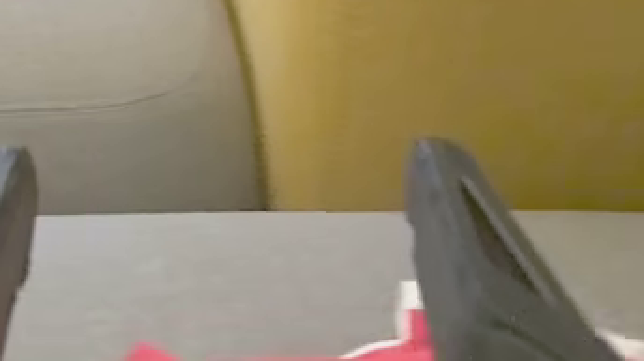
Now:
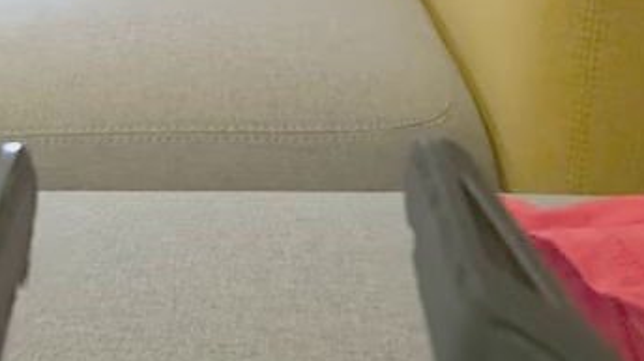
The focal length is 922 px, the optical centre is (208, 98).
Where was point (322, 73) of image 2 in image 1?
[54, 32]
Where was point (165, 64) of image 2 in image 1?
out of view
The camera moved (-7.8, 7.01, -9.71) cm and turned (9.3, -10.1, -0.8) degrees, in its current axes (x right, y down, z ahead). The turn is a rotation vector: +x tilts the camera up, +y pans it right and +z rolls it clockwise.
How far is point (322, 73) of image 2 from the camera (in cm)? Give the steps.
Match in image 1: (54, 32)
Lens distortion: small
Corrected for the turn = (54, 32) rotated by (-9.3, 10.1, 0.8) degrees = (218, 181)
Shift in y = 181 − 73 = 108 px
Pixels from centre = 181 − 98 = 83 px
Depth = (focal length × move down − pixels from centre × move ahead) ÷ shift = (922 × 7.01 − 83 × (-9.71)) ÷ 108 = (6463.22 − (-805.93)) ÷ 108 = 7269.15 ÷ 108 = 67.3 cm
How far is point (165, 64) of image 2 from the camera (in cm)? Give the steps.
Match in image 1: out of view, so can't triangulate
Depth by eye ≈ 68.7 cm
